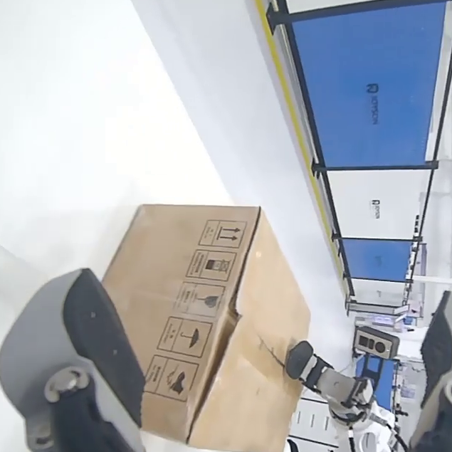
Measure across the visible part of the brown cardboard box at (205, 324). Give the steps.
True size ≈ 24.4 cm
Edges: (203, 448), (208, 207)
Size in the image = √((208 − 203)² + (448 − 207)²) = 241 px
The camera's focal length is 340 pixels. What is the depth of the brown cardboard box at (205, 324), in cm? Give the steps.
Depth = focal length × true size / size in the image = 340 × 24.4 / 241 = 34.4 cm
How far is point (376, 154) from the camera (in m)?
3.061
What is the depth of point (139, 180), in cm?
41.6
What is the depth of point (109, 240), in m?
0.382
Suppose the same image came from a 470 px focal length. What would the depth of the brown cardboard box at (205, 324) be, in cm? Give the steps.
Depth = focal length × true size / size in the image = 470 × 24.4 / 241 = 47.6 cm
